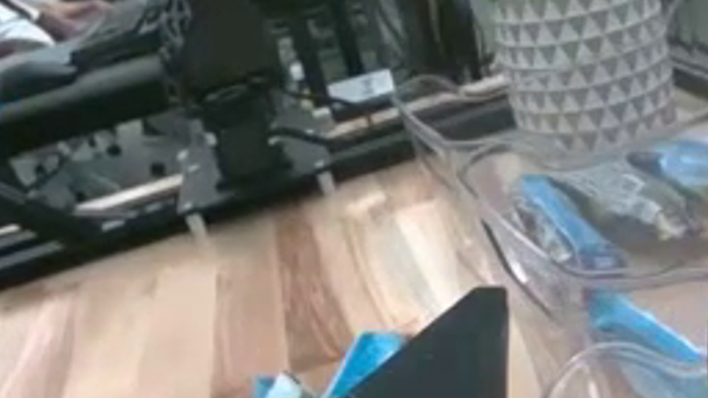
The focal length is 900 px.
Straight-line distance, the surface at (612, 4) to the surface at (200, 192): 36.6 cm.
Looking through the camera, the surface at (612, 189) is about 54.5 cm away.
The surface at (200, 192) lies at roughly 77.4 cm from the camera.
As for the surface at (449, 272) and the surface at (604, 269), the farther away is the surface at (449, 272).
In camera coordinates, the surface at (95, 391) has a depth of 56.4 cm.
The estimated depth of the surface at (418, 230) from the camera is 63.2 cm.
